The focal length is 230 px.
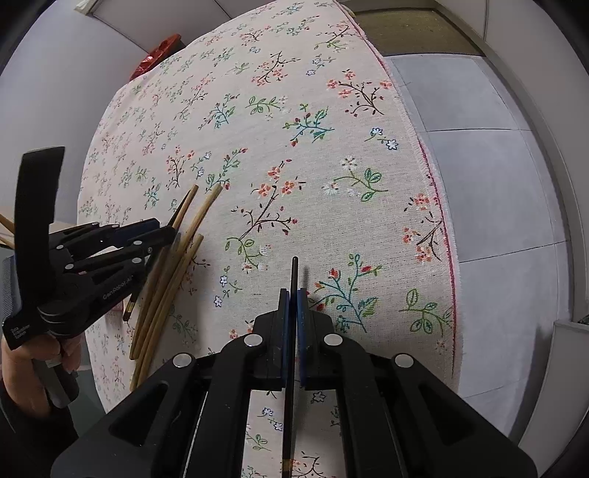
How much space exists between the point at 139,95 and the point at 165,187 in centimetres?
34.2

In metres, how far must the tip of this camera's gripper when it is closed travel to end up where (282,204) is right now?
0.07

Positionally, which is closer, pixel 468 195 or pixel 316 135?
pixel 316 135

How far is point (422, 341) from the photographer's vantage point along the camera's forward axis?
0.335 ft

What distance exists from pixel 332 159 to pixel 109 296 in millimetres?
165

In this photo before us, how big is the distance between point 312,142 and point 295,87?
0.07m

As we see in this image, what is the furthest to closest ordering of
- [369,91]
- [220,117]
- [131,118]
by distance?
[131,118]
[220,117]
[369,91]

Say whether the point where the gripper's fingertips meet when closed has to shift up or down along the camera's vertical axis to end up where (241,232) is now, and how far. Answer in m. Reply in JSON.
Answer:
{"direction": "up", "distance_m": 0.042}

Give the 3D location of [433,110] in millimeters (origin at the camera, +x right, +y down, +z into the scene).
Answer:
(330, -310, 401)

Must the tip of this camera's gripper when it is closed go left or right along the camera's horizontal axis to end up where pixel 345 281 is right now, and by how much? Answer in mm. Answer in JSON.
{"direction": "right", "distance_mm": 28}

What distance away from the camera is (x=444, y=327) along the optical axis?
3.88 inches

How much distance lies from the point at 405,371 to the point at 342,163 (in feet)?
0.41

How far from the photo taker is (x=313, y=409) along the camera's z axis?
0.391 ft

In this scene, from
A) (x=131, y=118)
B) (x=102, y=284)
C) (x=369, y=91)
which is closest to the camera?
(x=102, y=284)

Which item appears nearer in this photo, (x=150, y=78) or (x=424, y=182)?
(x=424, y=182)

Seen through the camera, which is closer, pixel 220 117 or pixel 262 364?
pixel 262 364

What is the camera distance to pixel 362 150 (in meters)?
0.14

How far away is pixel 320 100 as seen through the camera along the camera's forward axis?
15.5 cm

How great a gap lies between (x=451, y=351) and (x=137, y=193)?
35.9 cm

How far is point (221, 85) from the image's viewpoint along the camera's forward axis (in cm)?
21.1

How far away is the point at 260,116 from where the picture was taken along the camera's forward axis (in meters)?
0.18

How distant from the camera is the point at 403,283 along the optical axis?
113mm

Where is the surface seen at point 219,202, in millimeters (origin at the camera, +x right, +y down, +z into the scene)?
(-62, -32, 179)

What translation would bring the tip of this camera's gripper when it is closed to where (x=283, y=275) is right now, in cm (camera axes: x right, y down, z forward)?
(-0.8, -1.4, 1.5)

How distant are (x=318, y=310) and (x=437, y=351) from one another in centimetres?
7.7

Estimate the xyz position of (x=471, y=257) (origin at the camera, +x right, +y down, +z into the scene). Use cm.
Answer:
(34.1, 3.3, 34.1)

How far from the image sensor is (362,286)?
0.403 ft
